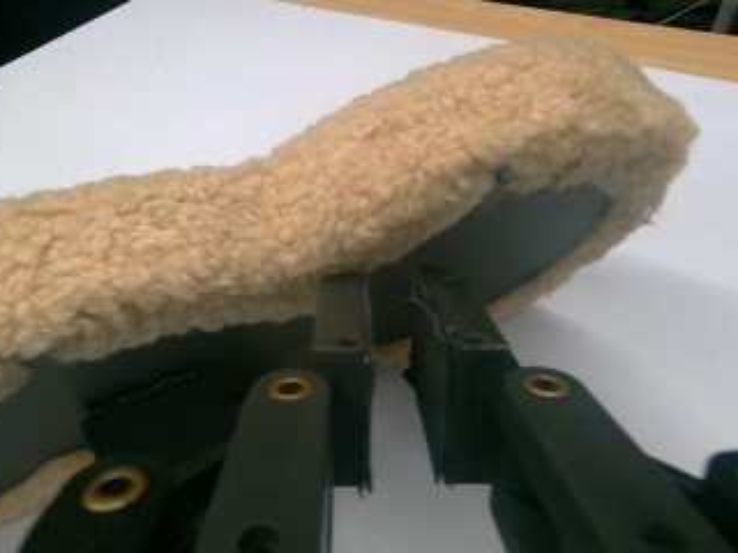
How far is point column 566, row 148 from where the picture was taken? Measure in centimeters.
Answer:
8.7 centimeters.
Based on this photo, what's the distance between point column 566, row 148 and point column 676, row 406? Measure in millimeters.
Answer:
135 millimeters.
